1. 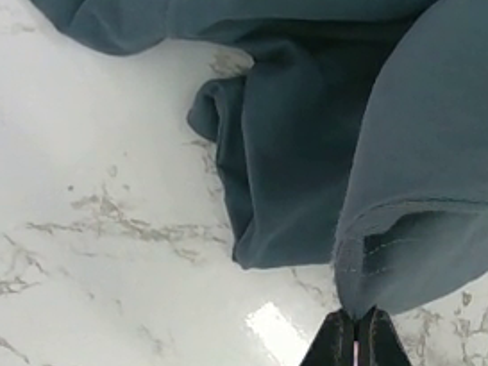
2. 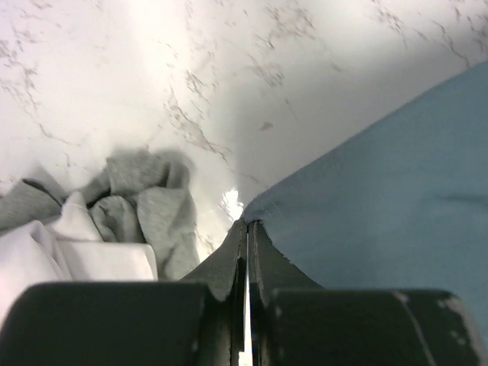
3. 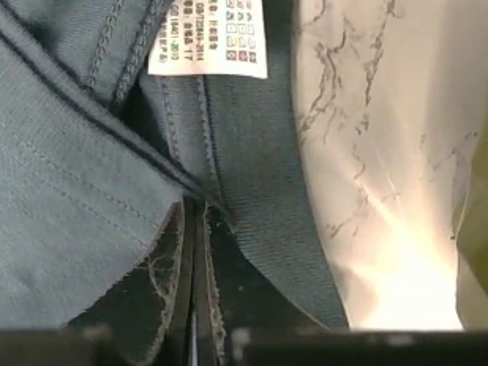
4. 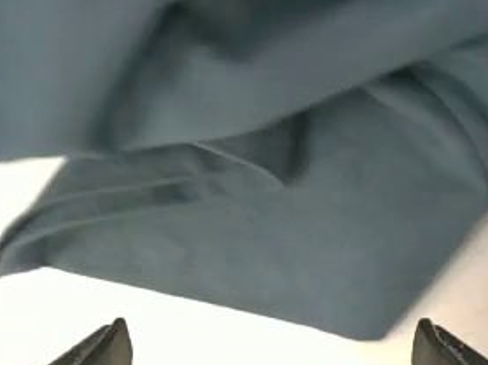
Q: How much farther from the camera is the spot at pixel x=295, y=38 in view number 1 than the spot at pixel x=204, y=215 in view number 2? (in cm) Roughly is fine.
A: 9 cm
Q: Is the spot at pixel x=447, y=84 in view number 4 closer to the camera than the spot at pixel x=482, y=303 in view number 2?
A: Yes
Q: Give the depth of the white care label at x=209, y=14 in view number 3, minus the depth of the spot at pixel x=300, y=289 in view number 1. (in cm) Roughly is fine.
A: -27 cm
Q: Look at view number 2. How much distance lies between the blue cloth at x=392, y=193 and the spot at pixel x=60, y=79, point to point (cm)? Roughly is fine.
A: Approximately 31 cm
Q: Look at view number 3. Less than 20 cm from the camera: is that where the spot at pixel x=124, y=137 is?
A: Yes
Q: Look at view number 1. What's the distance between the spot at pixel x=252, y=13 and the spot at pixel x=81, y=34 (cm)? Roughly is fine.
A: Approximately 11 cm
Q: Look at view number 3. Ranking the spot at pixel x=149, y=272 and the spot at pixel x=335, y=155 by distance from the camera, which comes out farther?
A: The spot at pixel x=335, y=155
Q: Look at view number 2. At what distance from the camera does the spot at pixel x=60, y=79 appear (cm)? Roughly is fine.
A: Approximately 28 cm
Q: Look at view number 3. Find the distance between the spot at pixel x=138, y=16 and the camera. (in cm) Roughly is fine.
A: Approximately 13 cm
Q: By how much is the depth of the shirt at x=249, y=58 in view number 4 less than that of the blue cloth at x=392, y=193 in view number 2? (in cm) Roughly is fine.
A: 7 cm
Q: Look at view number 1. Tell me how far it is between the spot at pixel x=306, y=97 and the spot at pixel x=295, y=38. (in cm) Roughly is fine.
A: Approximately 3 cm
